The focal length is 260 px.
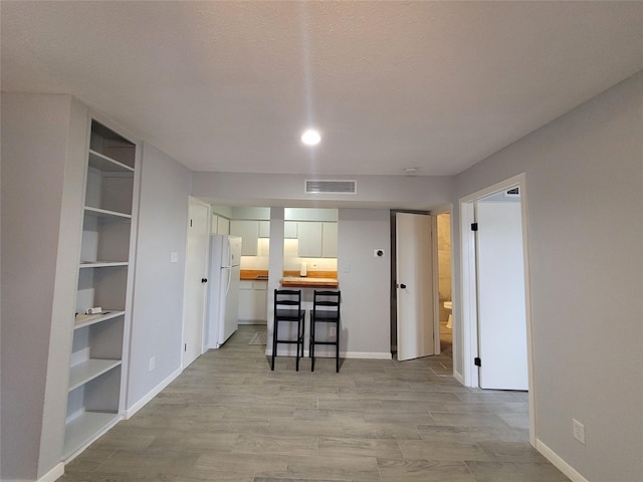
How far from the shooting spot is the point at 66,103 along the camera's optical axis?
1.66m

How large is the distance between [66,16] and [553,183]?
110 inches

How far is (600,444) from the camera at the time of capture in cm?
149

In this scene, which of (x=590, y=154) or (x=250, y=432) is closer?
(x=590, y=154)

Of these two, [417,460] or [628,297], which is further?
[417,460]

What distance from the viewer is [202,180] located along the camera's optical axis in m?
3.18

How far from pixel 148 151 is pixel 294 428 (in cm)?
270

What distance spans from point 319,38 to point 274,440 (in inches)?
99.8

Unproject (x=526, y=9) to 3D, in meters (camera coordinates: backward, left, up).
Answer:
(-1.02, -0.79, 0.89)

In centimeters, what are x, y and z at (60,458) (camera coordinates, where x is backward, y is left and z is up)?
(-164, 163, -136)

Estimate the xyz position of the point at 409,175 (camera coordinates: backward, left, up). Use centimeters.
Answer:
(-312, -104, 78)

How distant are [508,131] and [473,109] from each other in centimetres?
52

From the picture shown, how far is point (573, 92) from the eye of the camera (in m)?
1.52

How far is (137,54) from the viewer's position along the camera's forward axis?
129 cm

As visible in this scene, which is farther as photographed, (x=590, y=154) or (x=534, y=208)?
(x=534, y=208)

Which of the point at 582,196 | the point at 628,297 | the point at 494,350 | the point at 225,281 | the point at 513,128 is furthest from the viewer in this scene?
the point at 225,281

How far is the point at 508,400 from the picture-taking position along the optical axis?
2.62m

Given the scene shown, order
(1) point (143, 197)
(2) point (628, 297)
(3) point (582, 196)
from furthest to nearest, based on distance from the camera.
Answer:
(1) point (143, 197) > (3) point (582, 196) > (2) point (628, 297)

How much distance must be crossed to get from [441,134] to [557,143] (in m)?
0.74

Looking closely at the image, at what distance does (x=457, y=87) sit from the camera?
1505 millimetres

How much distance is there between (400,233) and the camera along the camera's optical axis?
11.9 ft

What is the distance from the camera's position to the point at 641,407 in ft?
4.26

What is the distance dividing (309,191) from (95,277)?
7.18 ft
